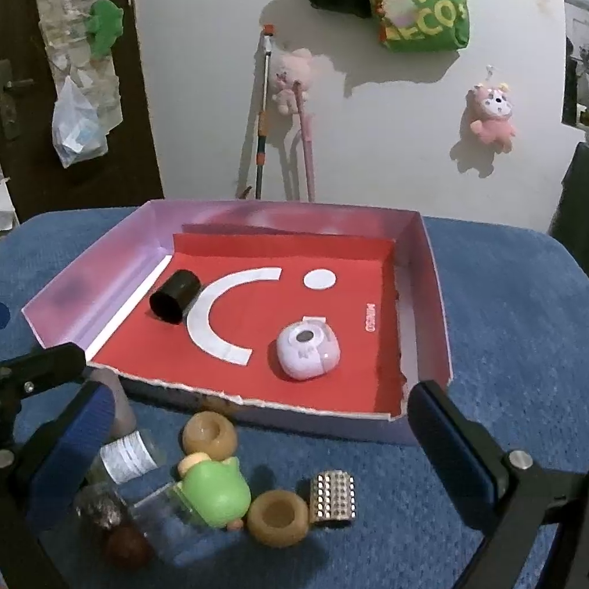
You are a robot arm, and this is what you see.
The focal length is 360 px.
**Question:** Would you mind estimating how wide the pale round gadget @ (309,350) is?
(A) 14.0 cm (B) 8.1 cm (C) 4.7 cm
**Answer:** (C)

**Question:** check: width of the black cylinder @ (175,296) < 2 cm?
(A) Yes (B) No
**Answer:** (B)

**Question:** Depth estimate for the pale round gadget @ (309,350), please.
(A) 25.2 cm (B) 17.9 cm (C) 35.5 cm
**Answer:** (A)

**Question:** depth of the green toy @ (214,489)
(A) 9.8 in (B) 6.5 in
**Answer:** (B)

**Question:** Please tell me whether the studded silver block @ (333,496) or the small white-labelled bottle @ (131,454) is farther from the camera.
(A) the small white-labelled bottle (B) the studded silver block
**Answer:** (A)

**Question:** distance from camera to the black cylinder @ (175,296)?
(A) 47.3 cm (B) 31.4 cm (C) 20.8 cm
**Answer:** (B)

